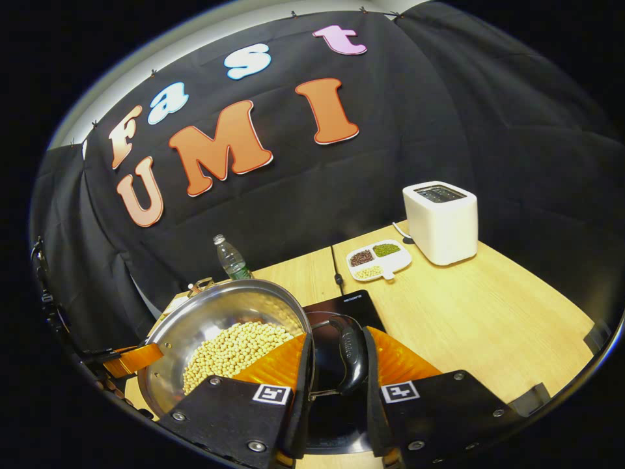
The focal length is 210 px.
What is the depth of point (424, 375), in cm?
7.2
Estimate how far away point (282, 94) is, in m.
0.560
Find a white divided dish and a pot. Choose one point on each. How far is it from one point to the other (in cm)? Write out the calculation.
White divided dish: pixel (381, 259), depth ≈ 54.5 cm
Pot: pixel (221, 319), depth ≈ 25.5 cm
Difference across the image ≈ 30.5 cm
Depth difference = 54.5 − 25.5 = 29.0 cm
Distance = √(difference across the image² + depth difference²) = √(30.5² + 29.0²) = 42.1 cm
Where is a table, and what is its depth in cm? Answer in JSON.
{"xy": [488, 312], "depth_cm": 26.4}
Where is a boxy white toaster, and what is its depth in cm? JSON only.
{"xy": [441, 221], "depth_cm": 37.6}
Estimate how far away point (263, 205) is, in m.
0.738
